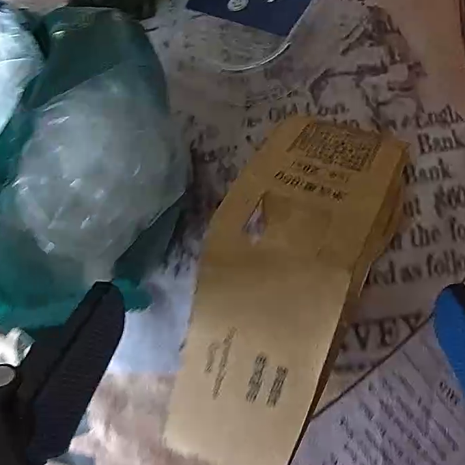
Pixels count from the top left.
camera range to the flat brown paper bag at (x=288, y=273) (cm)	10.0
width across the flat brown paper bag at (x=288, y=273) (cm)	3.9
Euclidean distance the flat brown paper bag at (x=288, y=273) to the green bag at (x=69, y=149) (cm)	6.8
